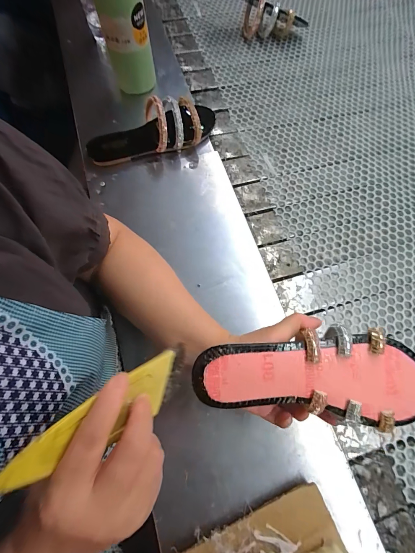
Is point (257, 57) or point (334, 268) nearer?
point (334, 268)

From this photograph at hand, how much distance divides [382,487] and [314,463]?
0.326 feet

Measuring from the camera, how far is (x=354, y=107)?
628 millimetres

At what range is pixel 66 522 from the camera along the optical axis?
174 mm

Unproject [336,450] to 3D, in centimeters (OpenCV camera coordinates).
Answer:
(16.5, 22.1, 36.4)

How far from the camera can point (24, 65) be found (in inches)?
53.04

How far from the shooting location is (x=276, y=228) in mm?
502

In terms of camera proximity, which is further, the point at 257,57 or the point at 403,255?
the point at 257,57

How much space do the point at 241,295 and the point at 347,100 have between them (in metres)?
0.545

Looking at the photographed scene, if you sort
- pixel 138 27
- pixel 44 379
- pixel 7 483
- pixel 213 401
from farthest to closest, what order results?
pixel 138 27 → pixel 213 401 → pixel 44 379 → pixel 7 483

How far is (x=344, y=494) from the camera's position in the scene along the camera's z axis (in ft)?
1.127

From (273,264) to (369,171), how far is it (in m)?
0.291

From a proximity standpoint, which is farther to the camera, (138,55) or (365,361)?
(138,55)

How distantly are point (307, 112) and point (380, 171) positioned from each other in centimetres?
20.4

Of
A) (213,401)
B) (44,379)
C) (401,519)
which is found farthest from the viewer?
(401,519)

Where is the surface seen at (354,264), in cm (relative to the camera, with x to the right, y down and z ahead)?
(24.7, -2.1, 47.2)

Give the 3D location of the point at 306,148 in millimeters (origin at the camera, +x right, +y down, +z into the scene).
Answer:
(202, -262, 571)

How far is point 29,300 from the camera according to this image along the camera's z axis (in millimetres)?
217

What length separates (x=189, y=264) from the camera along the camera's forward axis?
0.450 m

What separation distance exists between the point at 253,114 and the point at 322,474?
0.642 meters

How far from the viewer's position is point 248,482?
347 millimetres

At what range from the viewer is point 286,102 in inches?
24.65

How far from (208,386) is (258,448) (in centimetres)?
16.1
